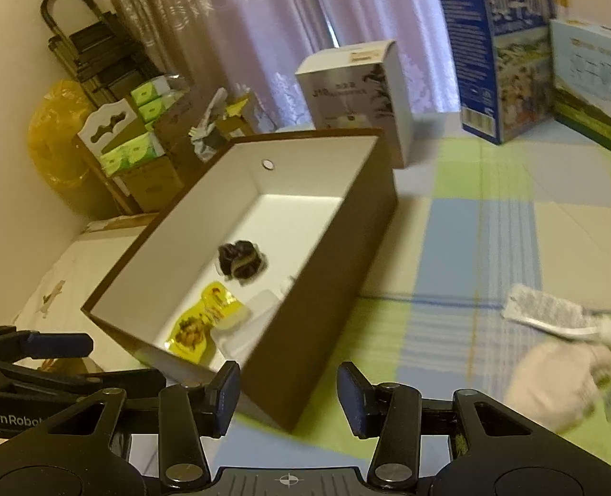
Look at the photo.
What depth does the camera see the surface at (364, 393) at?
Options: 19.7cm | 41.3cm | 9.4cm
9.4cm
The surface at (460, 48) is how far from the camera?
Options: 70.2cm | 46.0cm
46.0cm
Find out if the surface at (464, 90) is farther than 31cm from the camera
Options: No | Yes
Yes
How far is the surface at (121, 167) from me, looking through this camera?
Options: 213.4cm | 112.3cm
112.3cm
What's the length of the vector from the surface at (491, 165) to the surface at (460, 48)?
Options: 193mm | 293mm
193mm
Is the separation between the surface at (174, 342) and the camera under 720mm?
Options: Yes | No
Yes
